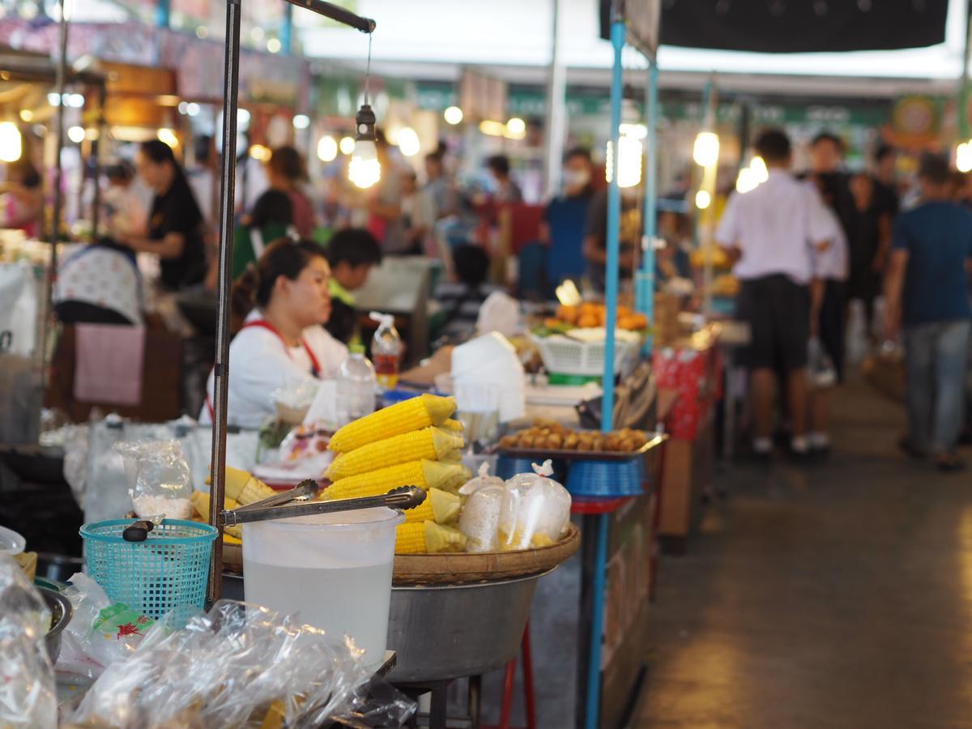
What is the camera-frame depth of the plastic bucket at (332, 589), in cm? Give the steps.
Opposite edges: (374, 508), (374, 671)
Physical size across the line of sight ≈ 28.5 cm
Apparent size = 671 − 508 = 163 px
Focal length ≈ 1300 px
Depth = focal length × physical size ÷ apparent size = 1300 × 28.5 ÷ 163 = 227.3 cm
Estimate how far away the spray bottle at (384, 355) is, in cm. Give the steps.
Opposite edges: (386, 314), (388, 389)
Physical size across the line of sight ≈ 27.0 cm
Apparent size = √((388 − 386)² + (389 − 314)²) = 75 px
Depth = focal length × physical size ÷ apparent size = 1300 × 27.0 ÷ 75 = 468.0 cm
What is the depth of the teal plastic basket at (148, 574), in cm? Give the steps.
Opposite edges: (84, 567), (211, 567)
Physical size across the line of sight ≈ 21.7 cm
Apparent size = 211 − 84 = 127 px
Depth = focal length × physical size ÷ apparent size = 1300 × 21.7 ÷ 127 = 222.1 cm
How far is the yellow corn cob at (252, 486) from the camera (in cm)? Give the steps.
Opposite edges: (225, 471), (275, 494)
Physical size across the line of sight ≈ 11.9 cm
Apparent size = √((275 − 225)² + (494 − 471)²) = 55 px
Depth = focal length × physical size ÷ apparent size = 1300 × 11.9 ÷ 55 = 281.3 cm
